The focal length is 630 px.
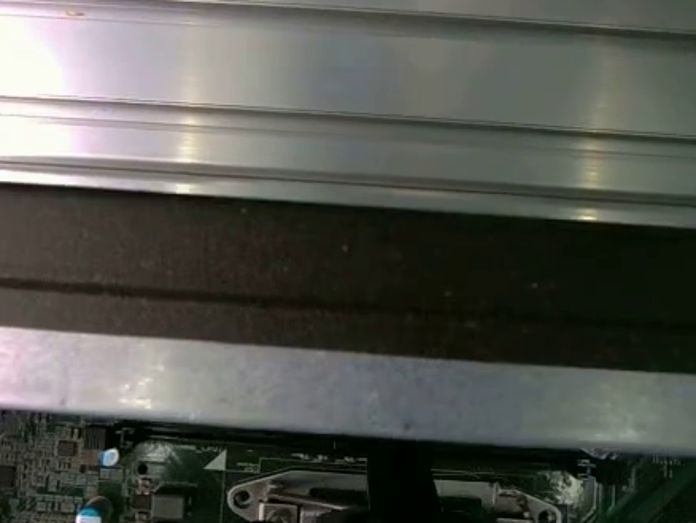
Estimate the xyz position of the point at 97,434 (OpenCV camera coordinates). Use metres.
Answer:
(-0.072, 0.050, 0.182)

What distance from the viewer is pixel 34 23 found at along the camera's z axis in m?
0.231

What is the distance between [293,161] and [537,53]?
0.100 m

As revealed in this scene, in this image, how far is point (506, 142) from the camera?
0.234 meters

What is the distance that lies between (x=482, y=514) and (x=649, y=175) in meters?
0.136

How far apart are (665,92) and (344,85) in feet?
0.395

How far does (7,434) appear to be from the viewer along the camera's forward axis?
19.8 cm

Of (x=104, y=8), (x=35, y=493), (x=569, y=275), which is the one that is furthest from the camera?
(x=104, y=8)

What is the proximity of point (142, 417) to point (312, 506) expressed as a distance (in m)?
0.154

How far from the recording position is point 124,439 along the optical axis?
191 mm

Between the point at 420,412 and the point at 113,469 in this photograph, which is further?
the point at 113,469

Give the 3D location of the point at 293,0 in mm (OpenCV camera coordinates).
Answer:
(-21, -98, 232)

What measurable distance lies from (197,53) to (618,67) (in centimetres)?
15.8

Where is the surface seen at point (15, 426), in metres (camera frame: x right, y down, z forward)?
(-0.105, 0.052, 0.198)

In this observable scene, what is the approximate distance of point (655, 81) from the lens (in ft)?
0.765

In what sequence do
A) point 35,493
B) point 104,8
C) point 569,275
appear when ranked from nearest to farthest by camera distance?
point 569,275
point 35,493
point 104,8

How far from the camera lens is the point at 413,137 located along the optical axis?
0.767 ft

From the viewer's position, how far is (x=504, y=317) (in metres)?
0.052

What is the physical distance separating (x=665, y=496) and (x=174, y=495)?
0.152 metres

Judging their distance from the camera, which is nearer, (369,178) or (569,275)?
(569,275)

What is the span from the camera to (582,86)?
9.17 inches

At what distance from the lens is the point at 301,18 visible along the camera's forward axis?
0.232 m

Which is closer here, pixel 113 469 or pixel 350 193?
pixel 113 469
